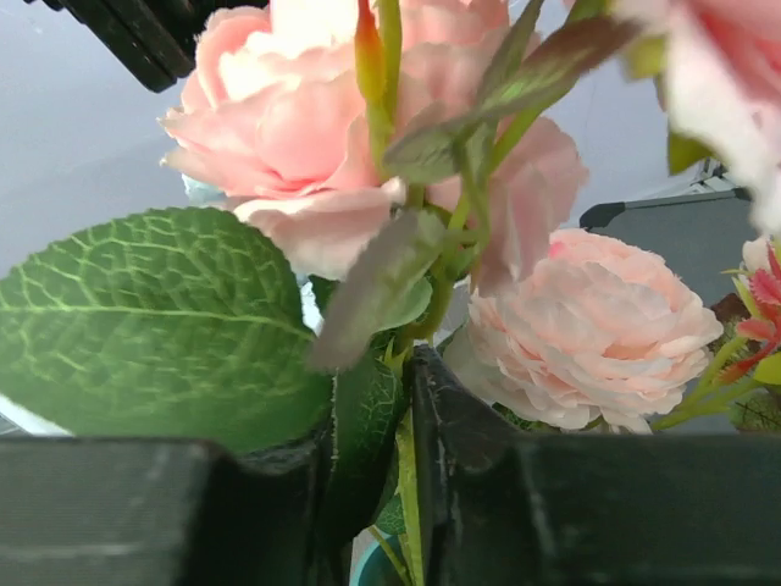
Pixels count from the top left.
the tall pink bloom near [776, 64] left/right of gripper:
right
